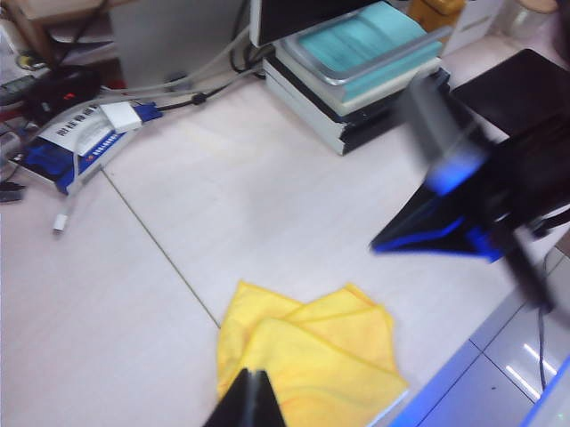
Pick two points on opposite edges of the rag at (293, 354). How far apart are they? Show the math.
True size ≈ 21.0 cm
Endpoints: (216, 353), (394, 356)
Apparent size = √((394 - 216)² + (356 - 353)²) = 178 px
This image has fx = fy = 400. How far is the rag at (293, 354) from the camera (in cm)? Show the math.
Depth = focal length · true size / apparent size = 400 · 21.0 / 178 = 47.2 cm
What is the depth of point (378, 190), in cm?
63.9
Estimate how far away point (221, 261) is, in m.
0.53
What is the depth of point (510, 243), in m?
0.26
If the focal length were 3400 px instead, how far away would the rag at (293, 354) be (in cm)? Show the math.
Depth = focal length · true size / apparent size = 3400 · 21.0 / 178 = 401.1 cm
